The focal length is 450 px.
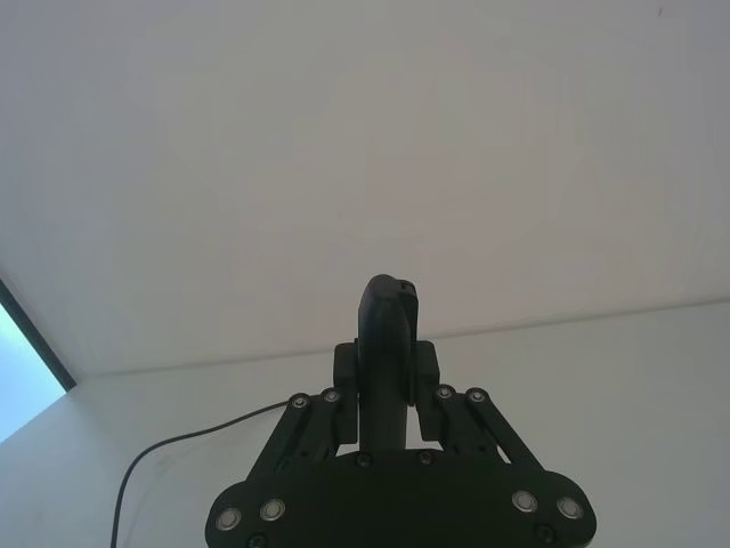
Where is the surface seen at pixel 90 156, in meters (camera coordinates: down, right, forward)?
(-0.158, -0.373, 0.599)

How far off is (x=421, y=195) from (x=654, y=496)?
342 mm

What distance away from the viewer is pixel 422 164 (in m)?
0.488

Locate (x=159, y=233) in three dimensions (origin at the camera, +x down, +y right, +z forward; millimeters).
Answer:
(-57, -294, 631)

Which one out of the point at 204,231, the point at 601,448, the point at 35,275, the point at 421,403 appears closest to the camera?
the point at 421,403

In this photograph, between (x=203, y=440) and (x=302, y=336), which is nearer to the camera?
(x=203, y=440)

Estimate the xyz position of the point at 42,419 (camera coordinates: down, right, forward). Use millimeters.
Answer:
(232, -517, 706)

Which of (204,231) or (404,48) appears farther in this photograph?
(204,231)

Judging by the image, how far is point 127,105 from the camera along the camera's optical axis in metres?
0.549

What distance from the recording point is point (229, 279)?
0.638 meters

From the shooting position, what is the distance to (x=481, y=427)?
0.138 meters

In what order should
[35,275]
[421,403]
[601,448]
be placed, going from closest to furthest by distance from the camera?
1. [421,403]
2. [601,448]
3. [35,275]

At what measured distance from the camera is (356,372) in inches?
6.29

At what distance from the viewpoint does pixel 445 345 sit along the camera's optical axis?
0.545 metres

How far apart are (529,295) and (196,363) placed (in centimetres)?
51.5

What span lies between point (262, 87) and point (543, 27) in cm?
29.1

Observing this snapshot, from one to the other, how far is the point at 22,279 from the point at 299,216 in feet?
1.798

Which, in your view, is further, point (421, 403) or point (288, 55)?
point (288, 55)

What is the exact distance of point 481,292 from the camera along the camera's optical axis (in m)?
0.548

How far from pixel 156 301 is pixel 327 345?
0.928 feet

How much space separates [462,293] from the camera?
1.823 ft

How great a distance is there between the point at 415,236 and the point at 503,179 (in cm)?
11.9

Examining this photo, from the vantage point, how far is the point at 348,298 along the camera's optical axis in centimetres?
60.1
